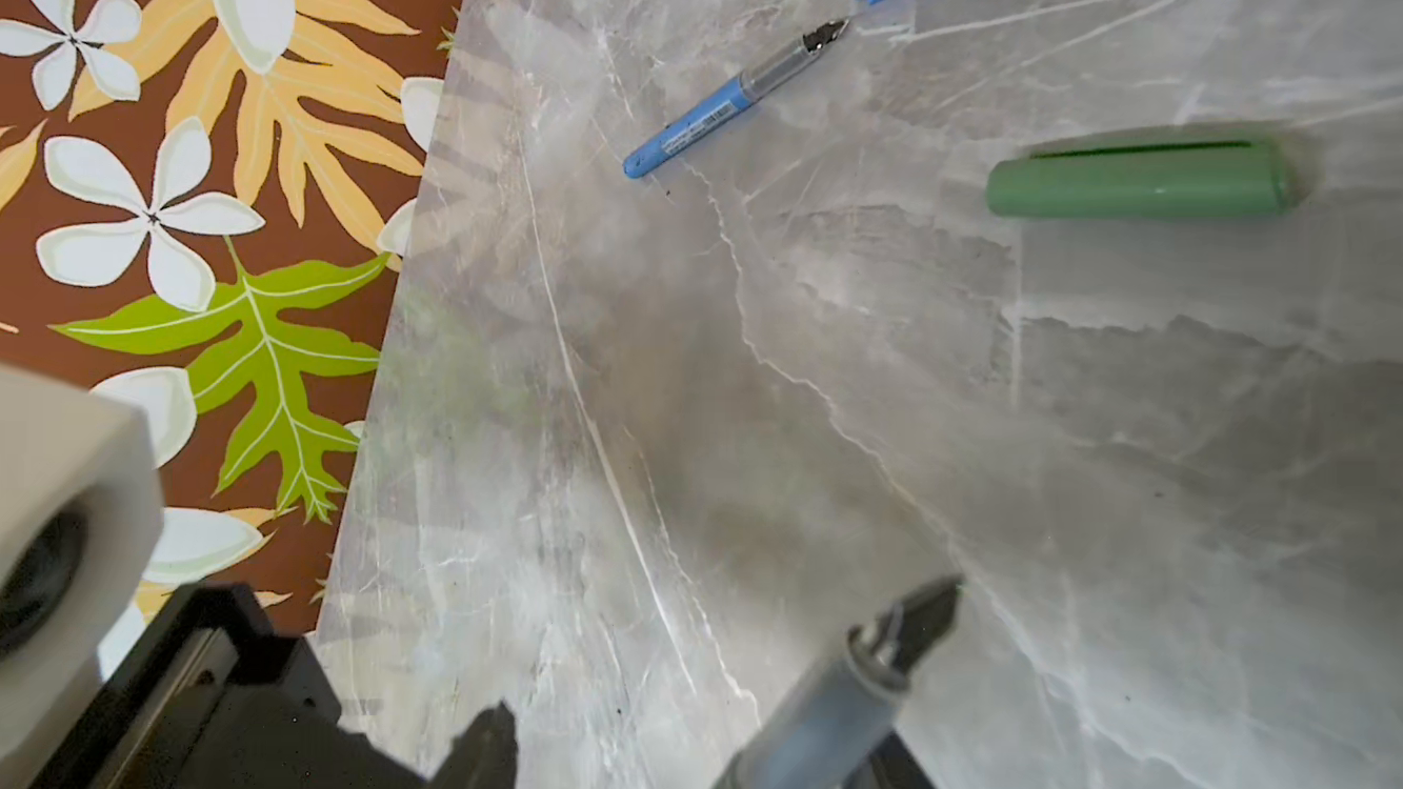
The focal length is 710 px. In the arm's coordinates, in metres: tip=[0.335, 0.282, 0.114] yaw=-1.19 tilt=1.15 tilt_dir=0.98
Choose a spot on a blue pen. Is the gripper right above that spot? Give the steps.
Blue pen: pixel (737, 99)
Spot straight below the gripper: (1040, 715)
Gap right in the picture: about -0.071 m
Gap up in the picture: about 0.193 m
Picture right, in the arm's axes = (cos(yaw), sin(yaw)) = (cos(-1.19), sin(-1.19)) = (0.372, -0.928)
Picture up, in the arm's axes = (-sin(yaw), cos(yaw)) = (0.928, 0.372)
Move = gap right * picture right + gap up * picture up = -0.071 * (0.372, -0.928) + 0.193 * (0.928, 0.372) = (0.153, 0.138) m
Target = tip + move = (0.335, 0.282) + (0.153, 0.138) = (0.488, 0.420) m
Length of the move = sqrt(0.153^2 + 0.138^2) = 0.206 m
Lined up (within 0.02 m)? 0.206 >= 0.02, so no
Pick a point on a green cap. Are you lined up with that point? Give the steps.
Green cap: pixel (1141, 181)
Spot straight below the gripper: (1040, 715)
Gap right in the picture: about 0.046 m
Gap up in the picture: about 0.099 m
Picture right, in the arm's axes = (cos(yaw), sin(yaw)) = (cos(-1.19), sin(-1.19)) = (0.372, -0.928)
Picture up, in the arm's axes = (-sin(yaw), cos(yaw)) = (0.928, 0.372)
Move = gap right * picture right + gap up * picture up = 0.046 * (0.372, -0.928) + 0.099 * (0.928, 0.372) = (0.109, -0.006) m
Target = tip + move = (0.335, 0.282) + (0.109, -0.006) = (0.444, 0.276) m
Length of the move = sqrt(0.109^2 + (-0.006)^2) = 0.109 m
Lined up (within 0.02 m)? 0.109 >= 0.02, so no
